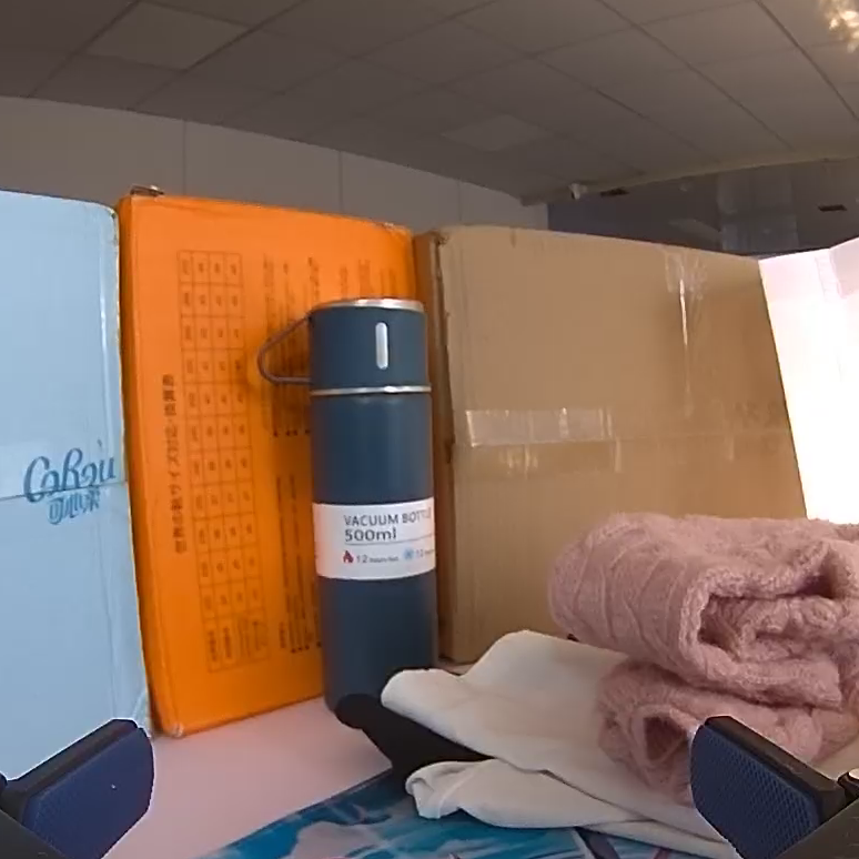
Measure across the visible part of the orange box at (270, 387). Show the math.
Physical size ≈ 28.8 cm
Edges: (265, 207), (279, 705)
Size in pixels = √((279 − 265)² + (705 − 207)²) = 498 px
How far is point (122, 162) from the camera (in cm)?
386.3
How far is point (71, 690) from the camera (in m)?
0.37
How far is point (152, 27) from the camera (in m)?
2.98
